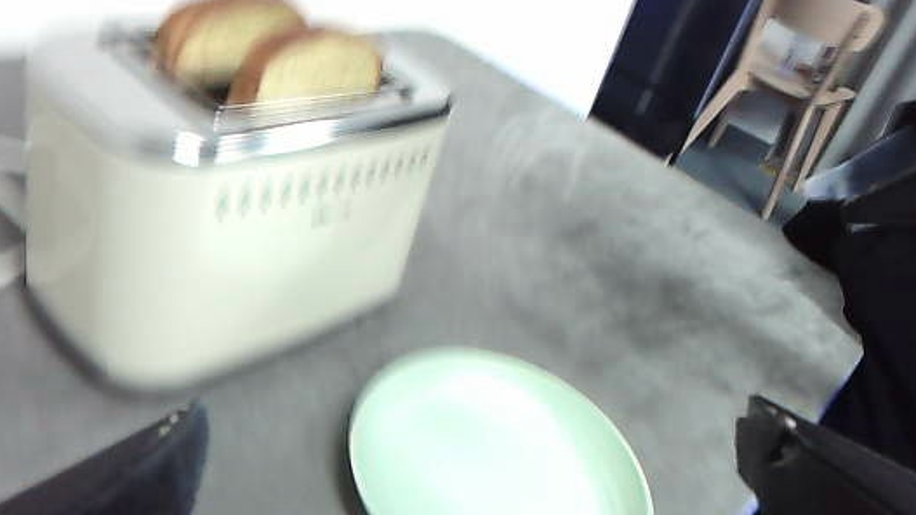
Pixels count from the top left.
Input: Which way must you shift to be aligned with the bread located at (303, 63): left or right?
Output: left
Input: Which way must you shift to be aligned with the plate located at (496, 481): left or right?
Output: right
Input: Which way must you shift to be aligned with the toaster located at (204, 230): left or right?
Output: left
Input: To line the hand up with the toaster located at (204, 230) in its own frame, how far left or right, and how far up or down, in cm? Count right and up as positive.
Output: [-14.7, -6.0]
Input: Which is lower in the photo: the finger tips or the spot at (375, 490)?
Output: The spot at (375, 490).
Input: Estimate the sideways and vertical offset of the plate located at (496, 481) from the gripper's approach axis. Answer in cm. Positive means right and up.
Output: [1.2, -23.4]
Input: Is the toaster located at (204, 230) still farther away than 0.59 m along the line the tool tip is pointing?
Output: No.
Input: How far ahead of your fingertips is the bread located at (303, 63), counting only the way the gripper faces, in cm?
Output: 34.7
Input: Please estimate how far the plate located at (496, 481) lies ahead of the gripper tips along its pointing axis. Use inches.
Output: 12.2
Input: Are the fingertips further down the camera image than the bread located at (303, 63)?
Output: Yes.
